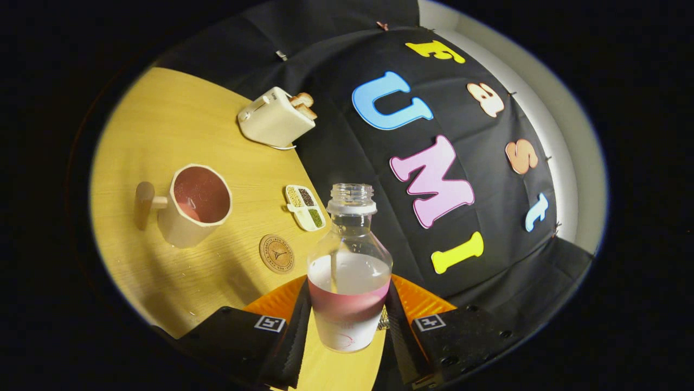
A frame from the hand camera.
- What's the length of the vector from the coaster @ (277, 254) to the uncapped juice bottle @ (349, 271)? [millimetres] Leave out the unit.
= 265
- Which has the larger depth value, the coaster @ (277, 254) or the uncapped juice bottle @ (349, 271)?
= coaster
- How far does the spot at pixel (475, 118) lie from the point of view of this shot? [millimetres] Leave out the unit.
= 587
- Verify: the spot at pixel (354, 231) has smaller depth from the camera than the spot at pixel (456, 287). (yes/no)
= Yes.
